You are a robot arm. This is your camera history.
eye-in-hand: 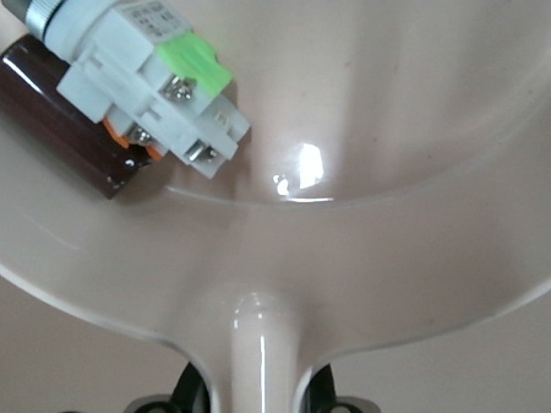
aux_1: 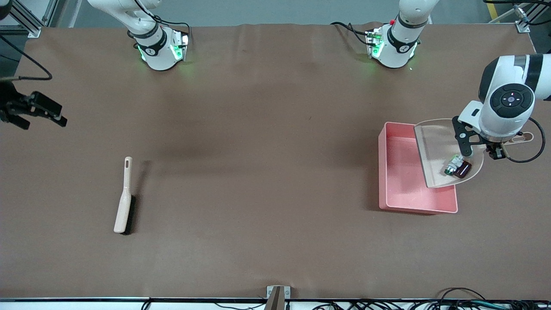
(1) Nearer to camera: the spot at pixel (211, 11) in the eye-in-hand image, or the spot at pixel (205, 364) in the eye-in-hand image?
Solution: The spot at pixel (205, 364) in the eye-in-hand image.
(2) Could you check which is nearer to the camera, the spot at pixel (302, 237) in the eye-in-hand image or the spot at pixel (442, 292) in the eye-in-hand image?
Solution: The spot at pixel (442, 292) in the eye-in-hand image.
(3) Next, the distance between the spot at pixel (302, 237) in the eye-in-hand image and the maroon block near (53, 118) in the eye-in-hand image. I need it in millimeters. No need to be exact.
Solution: 92mm.
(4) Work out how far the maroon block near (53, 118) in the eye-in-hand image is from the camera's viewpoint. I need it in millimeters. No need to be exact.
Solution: 153mm.
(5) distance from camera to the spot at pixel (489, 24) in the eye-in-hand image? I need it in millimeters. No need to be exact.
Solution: 149mm.
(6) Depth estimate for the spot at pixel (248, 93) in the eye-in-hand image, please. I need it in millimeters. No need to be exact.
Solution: 168mm.
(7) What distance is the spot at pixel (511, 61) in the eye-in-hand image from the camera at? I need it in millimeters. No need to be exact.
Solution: 153mm.
